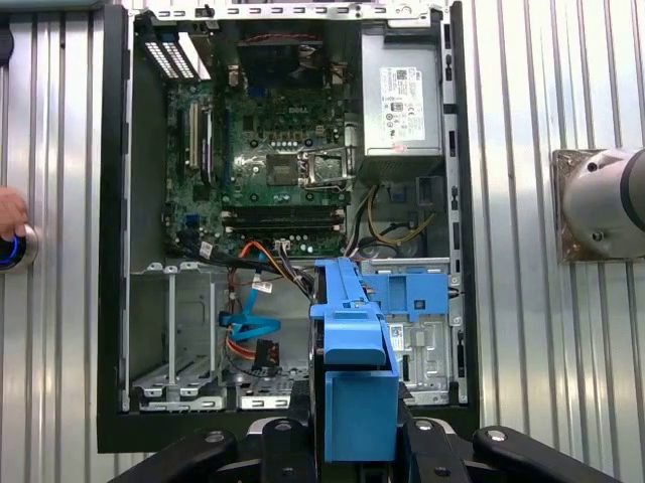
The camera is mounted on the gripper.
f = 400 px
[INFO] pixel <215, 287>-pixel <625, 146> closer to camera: pixel <215, 287>
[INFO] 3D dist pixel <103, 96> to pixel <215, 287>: 0.22 m
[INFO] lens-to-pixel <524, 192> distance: 0.56 m
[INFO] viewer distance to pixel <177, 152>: 0.54 m
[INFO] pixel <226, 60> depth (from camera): 0.50 m
